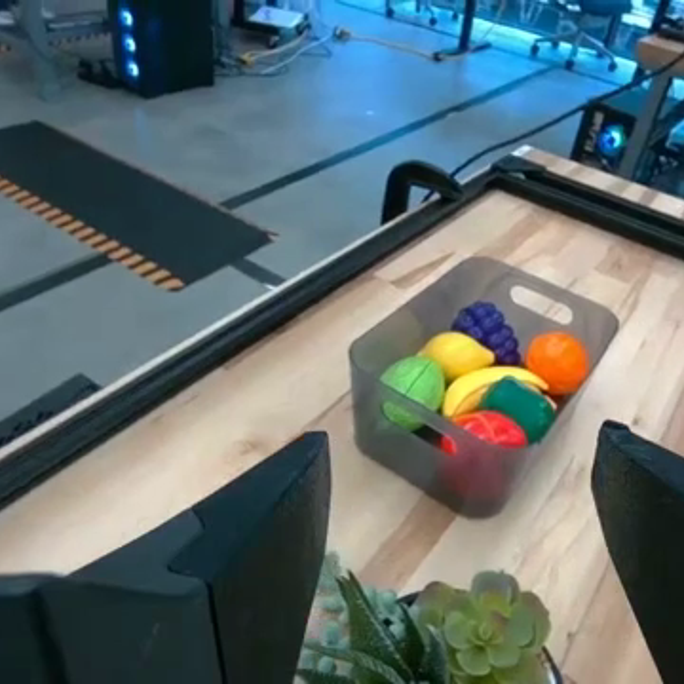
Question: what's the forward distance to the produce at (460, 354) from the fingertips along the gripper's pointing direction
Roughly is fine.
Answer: 14 inches

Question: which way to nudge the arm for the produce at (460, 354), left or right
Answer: Right

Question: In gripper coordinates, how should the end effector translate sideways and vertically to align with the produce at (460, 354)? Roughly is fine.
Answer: Right 1 inch / down 5 inches

